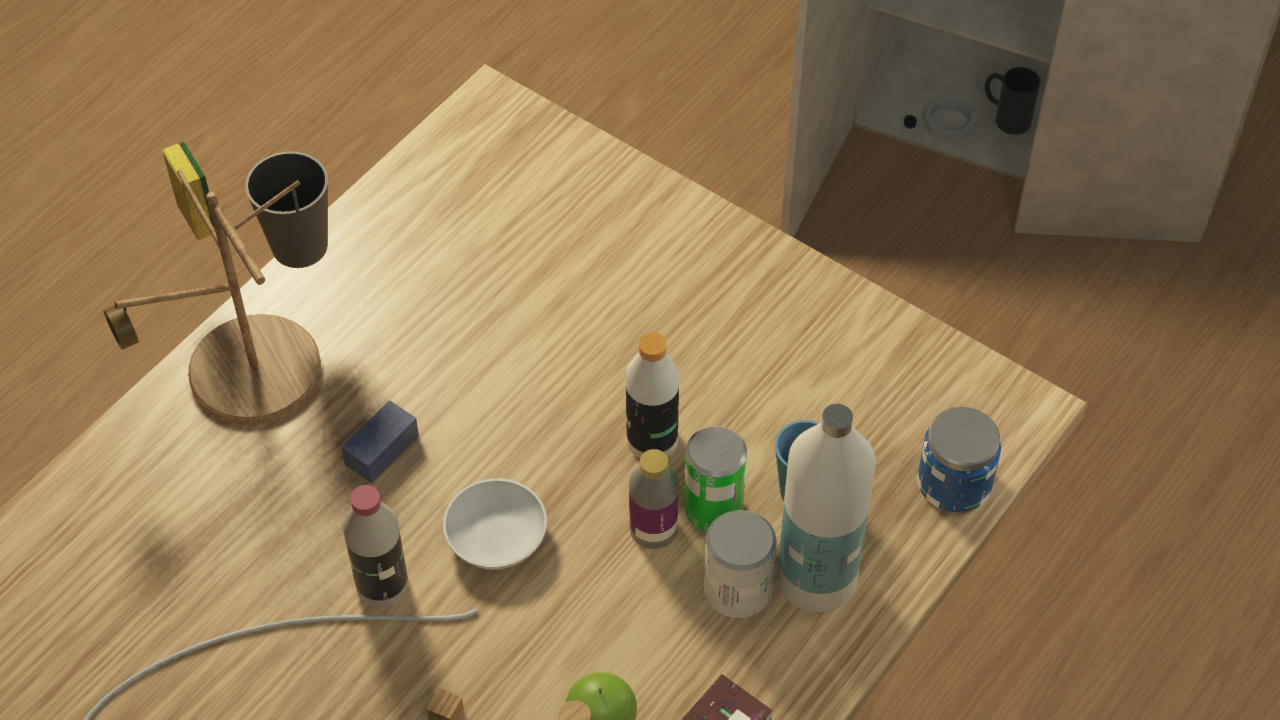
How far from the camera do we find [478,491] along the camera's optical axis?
2.38m

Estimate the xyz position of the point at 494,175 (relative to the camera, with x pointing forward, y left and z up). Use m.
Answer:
(2.686, 0.183, 0.232)

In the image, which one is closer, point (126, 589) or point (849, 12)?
point (126, 589)

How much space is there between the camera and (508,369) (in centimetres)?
250.9

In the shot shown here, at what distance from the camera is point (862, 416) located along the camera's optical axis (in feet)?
8.10

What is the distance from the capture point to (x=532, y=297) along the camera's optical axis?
8.437 feet

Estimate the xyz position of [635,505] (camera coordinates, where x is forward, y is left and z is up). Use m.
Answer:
(2.307, 0.005, -0.157)

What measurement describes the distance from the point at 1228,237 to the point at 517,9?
4.657 ft

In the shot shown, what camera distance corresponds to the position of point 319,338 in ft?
8.32

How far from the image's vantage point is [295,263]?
7.967 feet

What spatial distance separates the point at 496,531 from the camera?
2373 mm

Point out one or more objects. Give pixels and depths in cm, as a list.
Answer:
- bottle [652,398]: 233.2 cm
- sponge [196,182]: 239.8 cm

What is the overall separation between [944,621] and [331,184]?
1387 millimetres

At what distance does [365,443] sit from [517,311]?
0.889 ft

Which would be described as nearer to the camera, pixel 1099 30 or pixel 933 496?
pixel 933 496

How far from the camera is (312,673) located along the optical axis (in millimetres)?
2274

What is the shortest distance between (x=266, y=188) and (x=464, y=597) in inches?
20.21

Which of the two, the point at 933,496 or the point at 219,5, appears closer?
the point at 933,496
